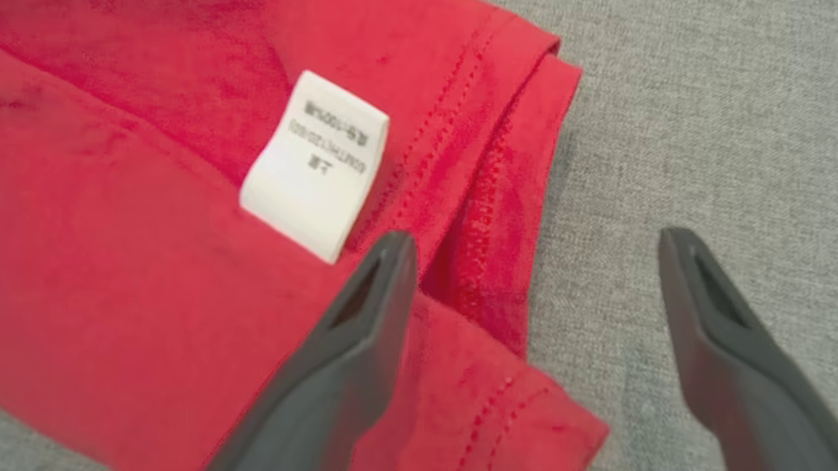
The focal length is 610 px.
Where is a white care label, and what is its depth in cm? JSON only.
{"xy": [312, 173], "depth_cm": 12.2}
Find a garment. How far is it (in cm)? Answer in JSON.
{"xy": [38, 65], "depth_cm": 15.7}
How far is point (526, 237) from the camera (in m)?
0.13
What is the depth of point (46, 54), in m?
0.16
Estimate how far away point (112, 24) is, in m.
0.15
